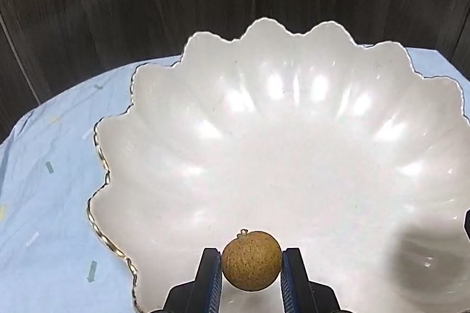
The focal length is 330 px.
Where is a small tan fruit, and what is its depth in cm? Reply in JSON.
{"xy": [253, 256], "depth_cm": 10.9}
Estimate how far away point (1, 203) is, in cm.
22.9
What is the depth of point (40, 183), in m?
0.245
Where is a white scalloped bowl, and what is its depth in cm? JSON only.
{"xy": [318, 141], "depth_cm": 27.3}
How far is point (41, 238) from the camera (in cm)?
21.5
